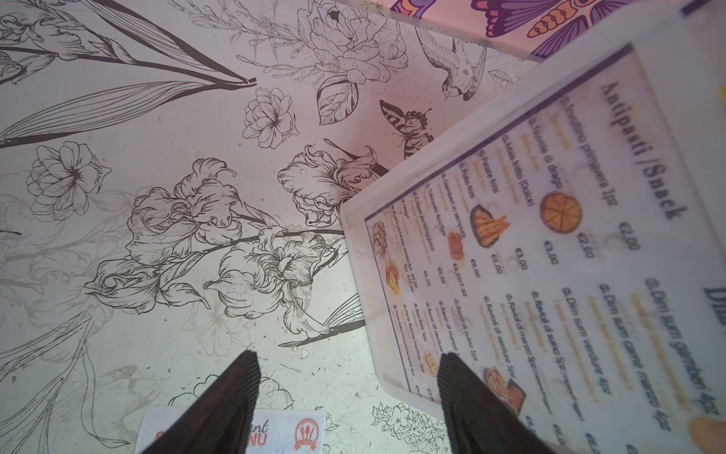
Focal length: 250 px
Q: Starting from the current fingertip position, how should the arm move in the gripper frame to reach the Dim Sum Inn menu at <548, 256>? No need to be exact. Say it as you would aloud.
A: Nine centimetres to the right, two centimetres up, three centimetres forward
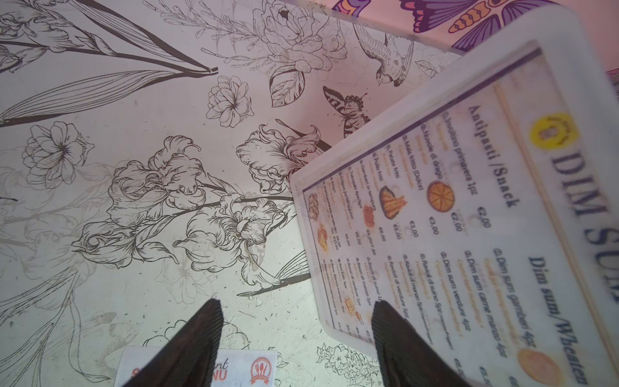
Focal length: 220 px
Q: Starting from the current fingertip position, how should the arm move in the gripper frame to reach the Dim Sum Inn menu at <448, 222>? No need to be exact. Say it as you would aloud.
A: Eight centimetres to the right, two centimetres up, four centimetres forward
